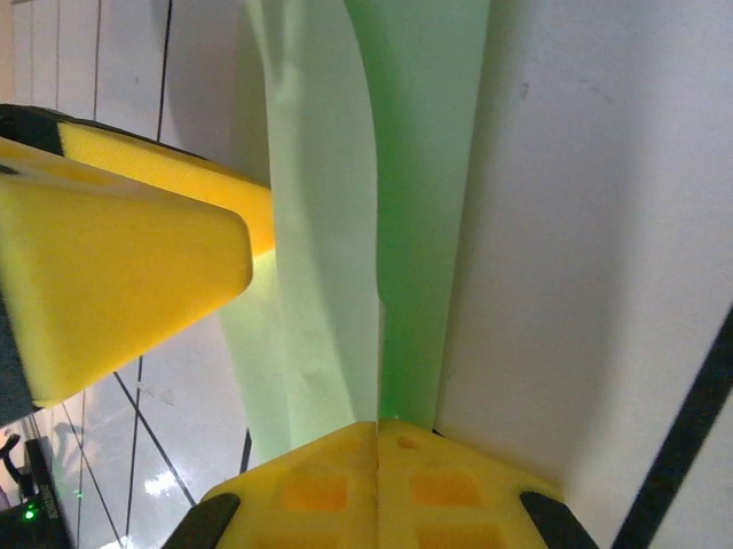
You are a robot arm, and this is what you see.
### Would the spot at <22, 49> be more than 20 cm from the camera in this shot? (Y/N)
Y

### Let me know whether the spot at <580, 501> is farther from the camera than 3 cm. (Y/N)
Y

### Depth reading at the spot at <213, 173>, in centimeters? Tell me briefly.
The depth of the spot at <213, 173> is 11.9 cm.

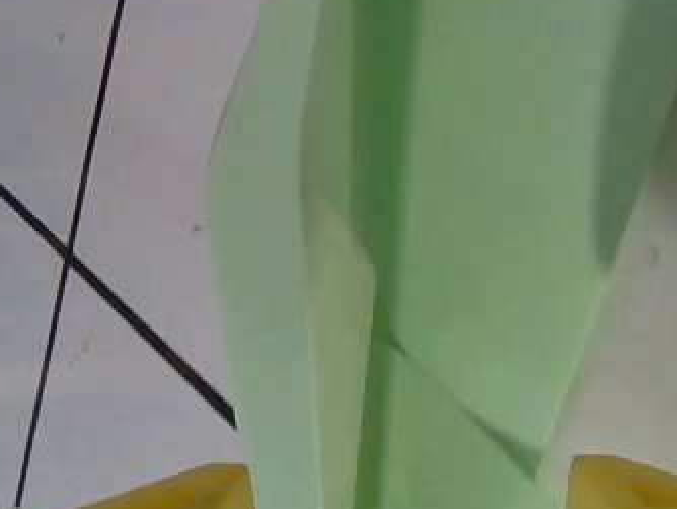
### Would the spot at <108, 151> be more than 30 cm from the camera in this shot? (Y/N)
N

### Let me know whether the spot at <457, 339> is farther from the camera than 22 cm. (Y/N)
N

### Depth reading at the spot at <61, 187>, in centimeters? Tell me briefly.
The depth of the spot at <61, 187> is 23.6 cm.

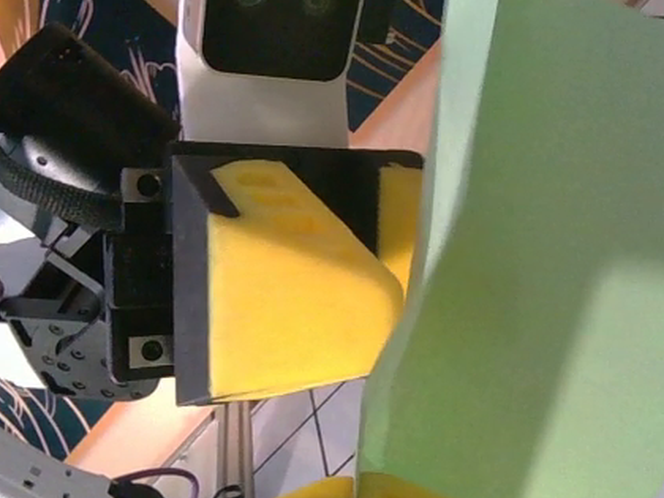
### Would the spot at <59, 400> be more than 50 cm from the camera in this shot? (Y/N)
Y

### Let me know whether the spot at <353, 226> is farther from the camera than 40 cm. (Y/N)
N

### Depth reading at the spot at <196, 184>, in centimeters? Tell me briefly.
The depth of the spot at <196, 184> is 12.7 cm.

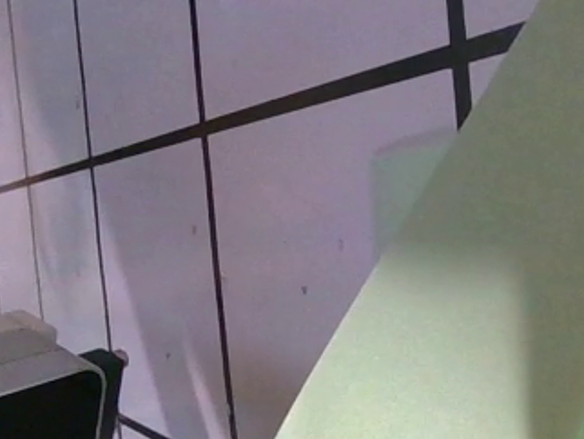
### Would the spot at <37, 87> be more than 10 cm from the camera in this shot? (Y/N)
Y

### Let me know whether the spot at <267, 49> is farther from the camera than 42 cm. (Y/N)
N

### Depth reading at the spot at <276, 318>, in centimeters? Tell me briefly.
The depth of the spot at <276, 318> is 18.0 cm.

